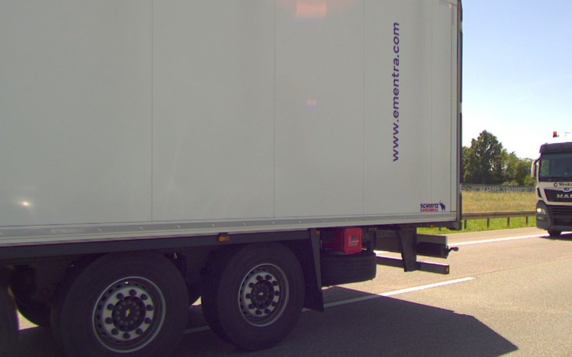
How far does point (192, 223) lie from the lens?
431 cm

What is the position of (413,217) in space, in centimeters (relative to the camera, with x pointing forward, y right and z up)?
(613, 155, -46)

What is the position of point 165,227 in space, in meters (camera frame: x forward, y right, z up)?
(4.18, -0.97, -0.38)

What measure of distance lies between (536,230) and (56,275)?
20187mm

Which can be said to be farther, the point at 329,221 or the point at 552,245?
the point at 552,245

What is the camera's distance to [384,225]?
20.8ft

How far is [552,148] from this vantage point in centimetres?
1860

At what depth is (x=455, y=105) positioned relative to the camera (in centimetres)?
661

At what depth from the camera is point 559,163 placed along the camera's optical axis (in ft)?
64.3

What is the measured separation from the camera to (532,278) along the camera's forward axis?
886cm

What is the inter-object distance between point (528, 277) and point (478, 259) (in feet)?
8.45

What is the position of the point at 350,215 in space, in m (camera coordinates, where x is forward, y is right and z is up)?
(5.44, 0.70, -0.38)

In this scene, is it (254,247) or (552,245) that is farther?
(552,245)

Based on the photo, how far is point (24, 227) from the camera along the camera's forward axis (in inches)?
141

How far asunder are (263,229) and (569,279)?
644cm

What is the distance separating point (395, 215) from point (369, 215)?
0.41m

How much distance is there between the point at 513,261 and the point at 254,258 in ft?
26.8

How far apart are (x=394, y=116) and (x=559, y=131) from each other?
1581 centimetres

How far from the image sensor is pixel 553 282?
27.7ft

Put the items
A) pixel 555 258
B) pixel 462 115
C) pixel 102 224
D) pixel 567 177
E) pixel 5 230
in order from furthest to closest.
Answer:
pixel 567 177
pixel 555 258
pixel 462 115
pixel 102 224
pixel 5 230

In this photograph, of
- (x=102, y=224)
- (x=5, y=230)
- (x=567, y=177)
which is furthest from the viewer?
(x=567, y=177)

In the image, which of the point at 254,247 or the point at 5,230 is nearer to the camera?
the point at 5,230

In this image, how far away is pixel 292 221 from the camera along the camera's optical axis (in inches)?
195
